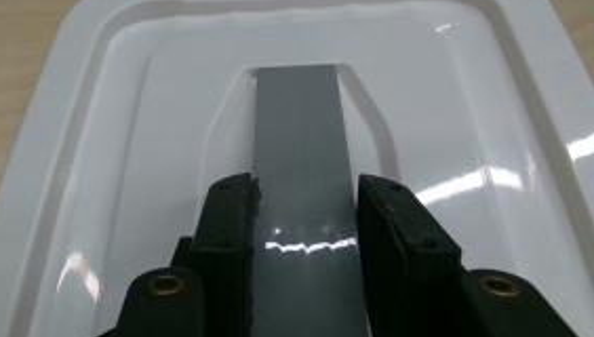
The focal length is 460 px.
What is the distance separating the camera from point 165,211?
158 mm

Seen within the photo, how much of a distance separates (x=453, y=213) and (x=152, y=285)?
12.8cm

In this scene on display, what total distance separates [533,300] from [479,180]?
0.380 ft

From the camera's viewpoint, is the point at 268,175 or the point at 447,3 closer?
the point at 268,175

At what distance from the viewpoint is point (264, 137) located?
0.144 metres

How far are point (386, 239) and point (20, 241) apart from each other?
0.407ft

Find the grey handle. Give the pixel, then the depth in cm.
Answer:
[300,150], 13.9 cm

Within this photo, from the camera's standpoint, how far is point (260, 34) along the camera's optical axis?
0.678 feet

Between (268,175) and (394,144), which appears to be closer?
(268,175)

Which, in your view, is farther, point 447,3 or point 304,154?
point 447,3

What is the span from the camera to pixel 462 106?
7.68 inches

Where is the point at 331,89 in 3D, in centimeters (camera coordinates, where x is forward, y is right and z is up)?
(16.5, 1.2, 2.8)

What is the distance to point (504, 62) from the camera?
210 mm

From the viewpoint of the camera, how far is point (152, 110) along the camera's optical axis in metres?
0.180

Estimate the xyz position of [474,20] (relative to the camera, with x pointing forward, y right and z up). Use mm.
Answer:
(223, 83, 69)

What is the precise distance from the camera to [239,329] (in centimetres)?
7.8

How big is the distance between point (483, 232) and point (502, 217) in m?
0.010

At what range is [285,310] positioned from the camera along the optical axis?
0.313 ft
